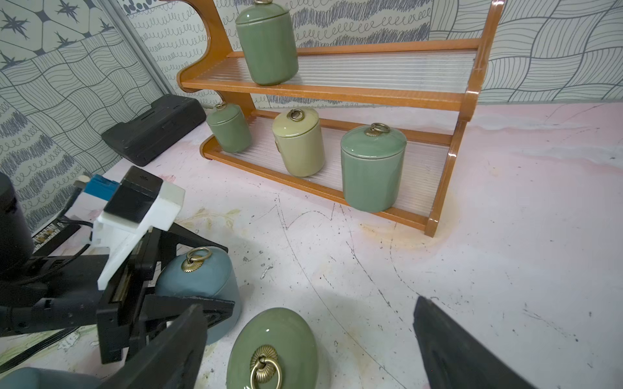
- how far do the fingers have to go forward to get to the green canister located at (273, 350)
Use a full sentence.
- Projected onto the approach axis, the distance from the fingertips to the green canister located at (273, 350) comes to 4 centimetres.
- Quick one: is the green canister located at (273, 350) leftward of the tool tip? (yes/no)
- Yes.
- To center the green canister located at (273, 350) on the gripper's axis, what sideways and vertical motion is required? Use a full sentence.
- The sideways and vertical offset from the gripper's axis to the green canister located at (273, 350) is 3 centimetres to the left and 9 centimetres down.
